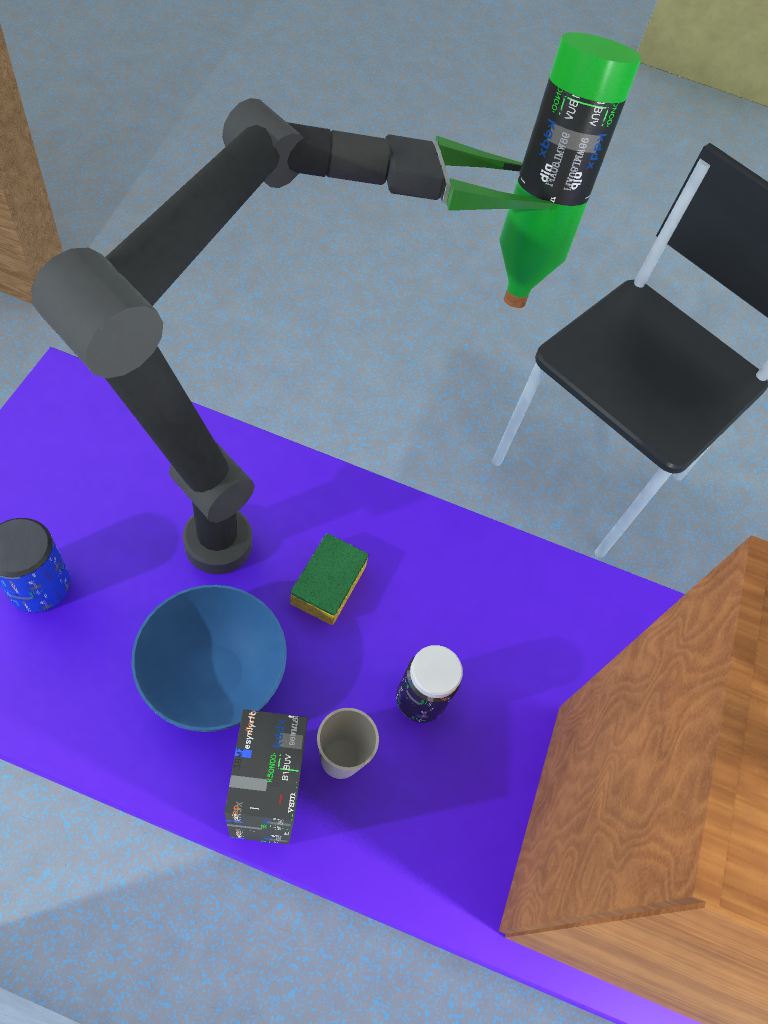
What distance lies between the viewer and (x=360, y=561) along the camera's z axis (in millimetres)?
1032

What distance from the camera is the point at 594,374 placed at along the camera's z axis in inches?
74.91

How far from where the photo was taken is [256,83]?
300.3cm

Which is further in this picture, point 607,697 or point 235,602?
point 235,602

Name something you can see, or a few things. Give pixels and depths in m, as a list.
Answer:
- box (265, 776): 0.770 m
- bowl (208, 657): 0.981 m

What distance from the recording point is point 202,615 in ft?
3.228

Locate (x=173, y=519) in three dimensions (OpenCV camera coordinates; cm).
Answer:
(-27.6, 1.0, 106.9)

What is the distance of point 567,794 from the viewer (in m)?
0.826

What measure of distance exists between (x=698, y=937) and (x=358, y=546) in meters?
0.637

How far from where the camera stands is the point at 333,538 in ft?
3.424

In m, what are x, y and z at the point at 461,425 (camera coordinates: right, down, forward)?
(0.224, -0.250, 2.356)

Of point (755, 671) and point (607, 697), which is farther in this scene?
point (607, 697)

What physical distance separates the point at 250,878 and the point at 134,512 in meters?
0.997

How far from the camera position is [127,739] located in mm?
926

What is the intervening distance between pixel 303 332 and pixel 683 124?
190.3 cm

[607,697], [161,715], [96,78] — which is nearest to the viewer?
[607,697]

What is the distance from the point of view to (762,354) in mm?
2656

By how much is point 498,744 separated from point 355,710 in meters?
0.204
